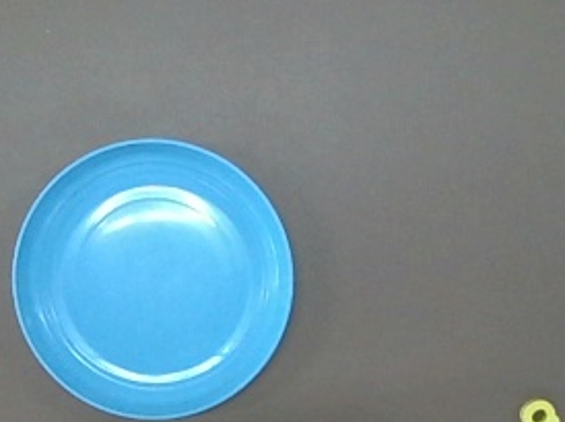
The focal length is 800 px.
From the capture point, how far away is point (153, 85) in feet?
1.924

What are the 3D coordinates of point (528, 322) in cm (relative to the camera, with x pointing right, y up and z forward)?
(18.1, -8.4, 60.1)

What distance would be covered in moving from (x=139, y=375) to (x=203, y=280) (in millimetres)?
84

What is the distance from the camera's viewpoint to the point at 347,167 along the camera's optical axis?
0.595m

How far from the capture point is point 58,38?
582mm

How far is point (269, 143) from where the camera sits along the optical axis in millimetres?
591

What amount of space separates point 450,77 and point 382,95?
50mm

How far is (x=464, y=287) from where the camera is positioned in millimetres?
598

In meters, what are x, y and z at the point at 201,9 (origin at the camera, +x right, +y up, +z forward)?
(-0.060, 0.142, 0.592)

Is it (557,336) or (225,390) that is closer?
(225,390)

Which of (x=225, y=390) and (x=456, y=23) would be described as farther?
(x=456, y=23)

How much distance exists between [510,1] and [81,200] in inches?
13.29

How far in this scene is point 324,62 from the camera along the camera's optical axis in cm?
59.7

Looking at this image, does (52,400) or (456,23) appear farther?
(456,23)

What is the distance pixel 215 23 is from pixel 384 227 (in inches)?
7.49

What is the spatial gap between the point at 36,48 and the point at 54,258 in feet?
0.497

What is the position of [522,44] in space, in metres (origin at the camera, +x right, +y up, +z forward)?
(0.170, 0.116, 0.609)

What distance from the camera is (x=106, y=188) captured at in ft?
1.872

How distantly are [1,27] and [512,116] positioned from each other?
0.373 meters

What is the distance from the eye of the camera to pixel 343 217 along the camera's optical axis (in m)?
0.593

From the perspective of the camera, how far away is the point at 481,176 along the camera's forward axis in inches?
23.73
